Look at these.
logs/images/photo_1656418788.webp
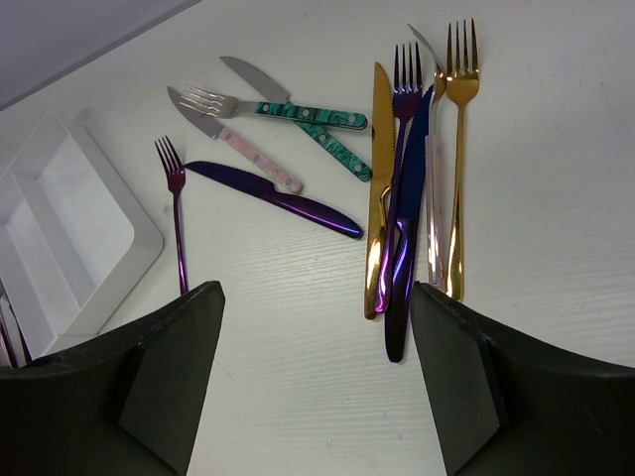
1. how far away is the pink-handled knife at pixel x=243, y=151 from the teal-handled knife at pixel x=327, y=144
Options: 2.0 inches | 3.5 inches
3.5 inches
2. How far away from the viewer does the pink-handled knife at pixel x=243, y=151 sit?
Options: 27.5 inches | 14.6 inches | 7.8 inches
14.6 inches
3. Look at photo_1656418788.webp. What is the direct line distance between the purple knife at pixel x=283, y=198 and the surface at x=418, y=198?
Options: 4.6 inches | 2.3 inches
4.6 inches
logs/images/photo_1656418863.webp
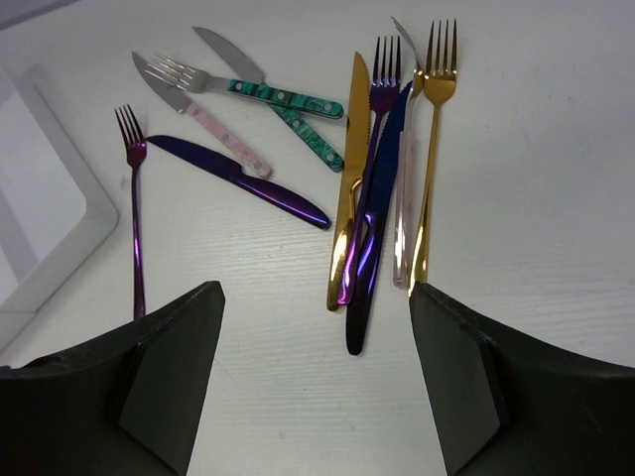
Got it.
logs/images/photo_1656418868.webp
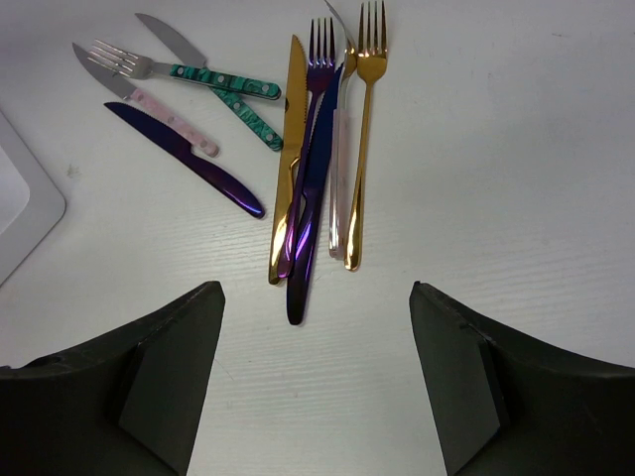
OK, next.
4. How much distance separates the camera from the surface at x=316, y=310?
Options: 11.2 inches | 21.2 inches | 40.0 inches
11.2 inches
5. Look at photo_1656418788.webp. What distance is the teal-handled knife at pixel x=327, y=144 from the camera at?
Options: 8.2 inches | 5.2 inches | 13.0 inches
13.0 inches
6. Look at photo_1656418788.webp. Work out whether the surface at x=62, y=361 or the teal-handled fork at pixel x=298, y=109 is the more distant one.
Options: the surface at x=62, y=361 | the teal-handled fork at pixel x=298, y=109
the teal-handled fork at pixel x=298, y=109
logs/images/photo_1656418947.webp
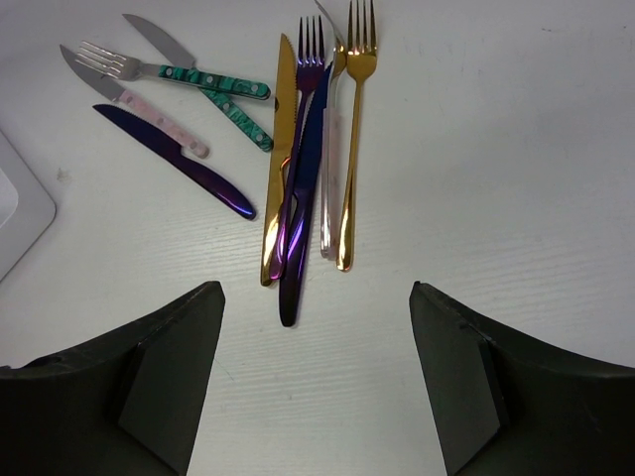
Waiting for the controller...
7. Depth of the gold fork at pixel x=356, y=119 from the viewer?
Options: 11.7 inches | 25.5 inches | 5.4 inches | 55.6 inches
11.7 inches
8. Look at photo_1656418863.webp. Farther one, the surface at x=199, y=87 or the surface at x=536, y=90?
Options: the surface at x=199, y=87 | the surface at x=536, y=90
the surface at x=199, y=87
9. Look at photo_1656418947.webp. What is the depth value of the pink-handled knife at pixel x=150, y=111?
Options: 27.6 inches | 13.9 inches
13.9 inches
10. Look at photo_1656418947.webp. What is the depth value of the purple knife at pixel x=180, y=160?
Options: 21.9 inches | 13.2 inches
13.2 inches
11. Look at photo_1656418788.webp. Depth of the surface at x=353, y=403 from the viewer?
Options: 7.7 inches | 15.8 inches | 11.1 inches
11.1 inches
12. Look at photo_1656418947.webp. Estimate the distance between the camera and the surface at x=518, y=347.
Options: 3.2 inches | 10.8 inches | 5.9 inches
3.2 inches
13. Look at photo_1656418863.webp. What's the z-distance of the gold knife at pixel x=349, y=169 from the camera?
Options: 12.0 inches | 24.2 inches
12.0 inches
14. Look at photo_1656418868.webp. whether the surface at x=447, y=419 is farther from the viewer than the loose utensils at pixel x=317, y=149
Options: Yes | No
No
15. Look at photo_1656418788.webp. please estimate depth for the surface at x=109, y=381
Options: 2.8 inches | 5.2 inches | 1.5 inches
2.8 inches
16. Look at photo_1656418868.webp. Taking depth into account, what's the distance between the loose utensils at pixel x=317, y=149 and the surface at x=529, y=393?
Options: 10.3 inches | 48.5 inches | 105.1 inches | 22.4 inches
10.3 inches
